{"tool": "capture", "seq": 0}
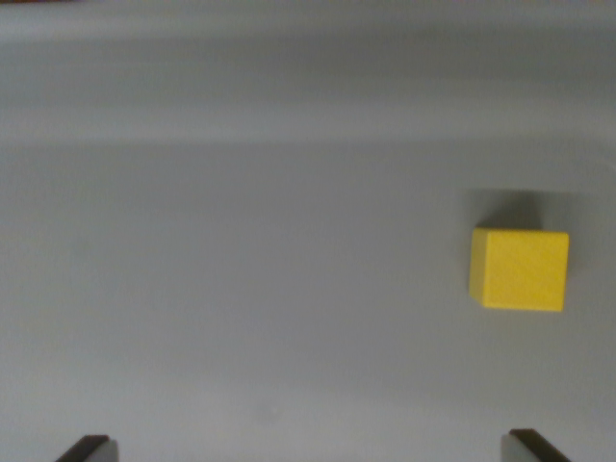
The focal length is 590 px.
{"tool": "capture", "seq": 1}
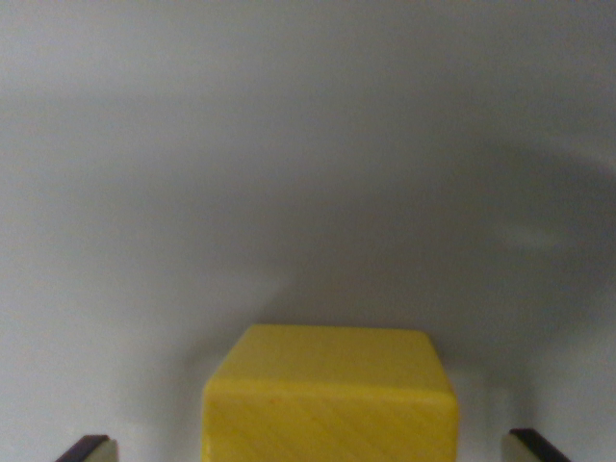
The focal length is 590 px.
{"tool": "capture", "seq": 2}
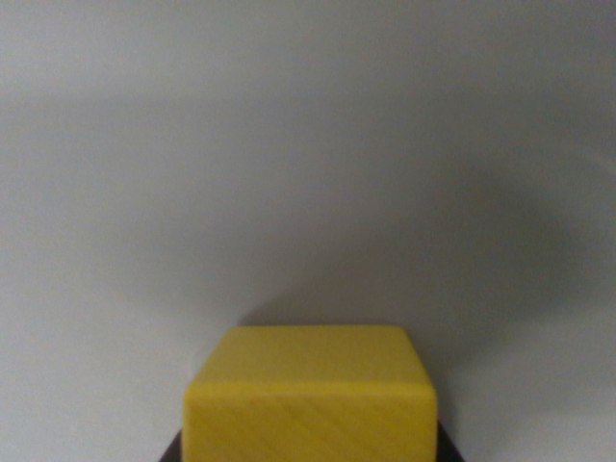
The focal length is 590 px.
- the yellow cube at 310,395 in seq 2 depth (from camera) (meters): 0.097
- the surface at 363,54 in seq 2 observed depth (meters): 0.133
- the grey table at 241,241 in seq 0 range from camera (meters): 0.384
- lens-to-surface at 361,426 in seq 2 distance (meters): 0.097
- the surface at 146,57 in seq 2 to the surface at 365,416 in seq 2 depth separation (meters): 0.040
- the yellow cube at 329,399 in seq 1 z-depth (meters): 0.103
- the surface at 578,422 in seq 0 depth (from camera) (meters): 0.378
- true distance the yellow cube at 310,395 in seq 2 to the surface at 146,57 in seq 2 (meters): 0.087
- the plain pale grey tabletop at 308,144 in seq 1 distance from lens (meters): 0.135
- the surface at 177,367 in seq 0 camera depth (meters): 0.391
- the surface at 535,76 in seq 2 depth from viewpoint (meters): 0.132
